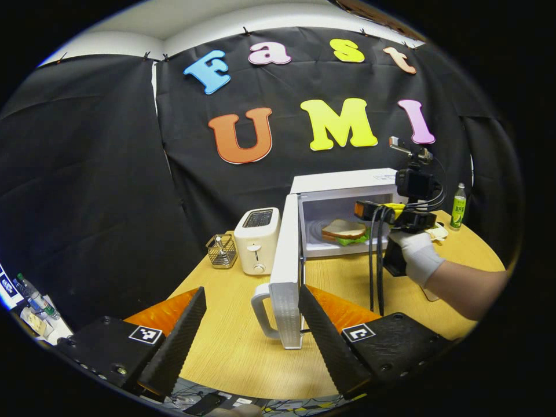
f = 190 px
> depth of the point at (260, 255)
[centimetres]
46.4 cm
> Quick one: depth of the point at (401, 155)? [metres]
0.739 m
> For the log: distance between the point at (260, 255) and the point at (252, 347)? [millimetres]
263 mm
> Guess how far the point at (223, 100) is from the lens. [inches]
27.2 in
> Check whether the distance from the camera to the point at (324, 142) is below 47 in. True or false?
true
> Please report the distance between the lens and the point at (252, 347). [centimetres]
25.4 cm
